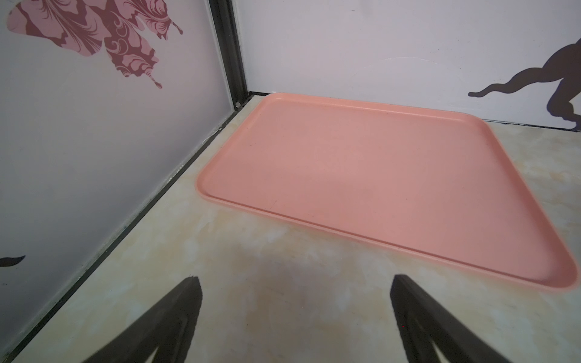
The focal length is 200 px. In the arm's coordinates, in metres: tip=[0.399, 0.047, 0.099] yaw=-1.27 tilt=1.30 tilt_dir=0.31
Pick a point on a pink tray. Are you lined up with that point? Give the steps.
Pink tray: at (400, 178)
Going straight down, the gripper lands at: (295, 337)
Error right in the image ≈ 0.138 m
Error up in the image ≈ 0.154 m
Image right, in the arm's axes = (cos(yaw), sin(yaw)) = (cos(-1.27), sin(-1.27)) = (0.296, -0.955)
Image up, in the arm's axes = (-sin(yaw), cos(yaw)) = (0.955, 0.296)
Move = error right × image right + error up × image up = 0.138 × (0.296, -0.955) + 0.154 × (0.955, 0.296) = (0.188, -0.086) m
Goal = tip + move = (0.399, 0.047) + (0.188, -0.086) = (0.587, -0.039) m
Distance to move = √(0.188² + (-0.086)²) = 0.207 m
Lined up (within 0.02 m)? 0.207 ≥ 0.02, so no
